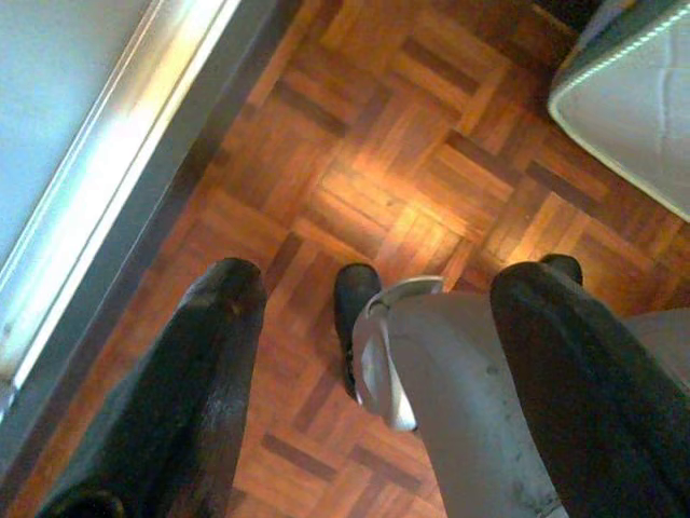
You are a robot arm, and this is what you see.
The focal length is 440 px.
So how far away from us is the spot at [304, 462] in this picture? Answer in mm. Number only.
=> 644
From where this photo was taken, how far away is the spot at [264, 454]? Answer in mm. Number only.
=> 642
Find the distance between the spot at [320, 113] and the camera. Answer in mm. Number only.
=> 613
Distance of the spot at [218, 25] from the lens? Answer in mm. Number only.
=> 466
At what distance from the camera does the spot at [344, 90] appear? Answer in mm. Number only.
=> 612
